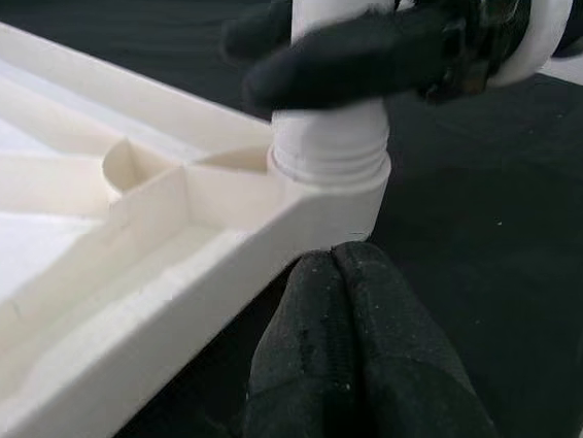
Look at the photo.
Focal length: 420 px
[request] how far between the spot at x=339, y=58 and the corner socket at pixel x=329, y=166
Measure in centimeters.
[reply] Going straight from the spot at x=339, y=58 to the corner socket at pixel x=329, y=166 covers 5.7 cm.
[request] What's the straight distance from the spot at x=385, y=22 over to the spot at x=343, y=226? Measure in centimeters.
[reply] As the crow flies, the spot at x=385, y=22 to the spot at x=343, y=226 is 9.7 cm.
[request] Tell me if the spot at x=339, y=58 is nearer to the camera than 30 cm.
[reply] Yes
[request] Give me the range from the camera to the corner socket at pixel x=329, y=166. Measure in centimeters.
[reply] From the viewpoint of this photo, the corner socket at pixel x=329, y=166 is 17.7 cm away.
[request] Which object has the greater depth, the spot at x=574, y=49 or the spot at x=343, y=226?
[reply] Of the spot at x=574, y=49 and the spot at x=343, y=226, the one farther from the camera is the spot at x=343, y=226.
[request] Camera-wise, the spot at x=384, y=332 or the spot at x=385, y=22, which is closer?
[reply] Between the spot at x=385, y=22 and the spot at x=384, y=332, the nearer to the camera turns out to be the spot at x=384, y=332.
[request] How far does the camera sit from the spot at x=526, y=27? Measure in centimeters.
[reply] The camera's distance to the spot at x=526, y=27 comes out to 13.4 cm.
[request] Estimate how far from the lens the spot at x=473, y=277 is. Measure in centimeters.
[reply] Along the camera's viewing axis, the spot at x=473, y=277 is 20.8 cm out.
